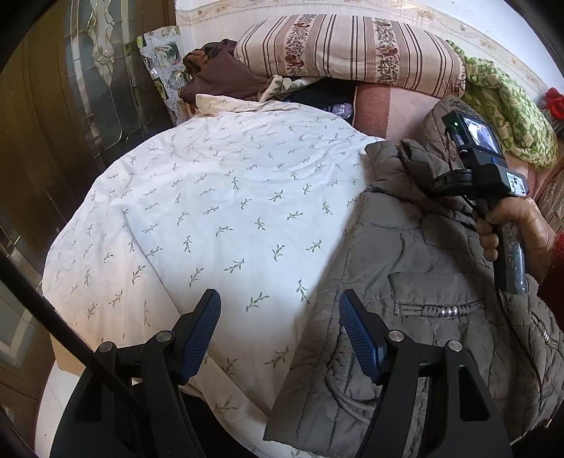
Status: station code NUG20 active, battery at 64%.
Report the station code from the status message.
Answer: NUG20
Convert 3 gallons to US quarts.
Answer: 3 US gallons is 12 US quarts.
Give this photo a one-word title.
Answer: Bedroom
Quick one: depth of the point at (433, 299) (centimetres)?
Answer: ~18 centimetres
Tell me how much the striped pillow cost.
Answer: I can't tell the pillow's price from a photo.
How long would a straight line from the point at (433, 299) to the white leaf-print quilt at (211, 197) be (centimetres)?
Answer: ~34 centimetres
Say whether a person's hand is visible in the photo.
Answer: Yes, a hand is visible at the right side.
Distance of the spot at (230, 340) relative to the spot at (238, 162) (centimetres)?
Answer: ~34 centimetres
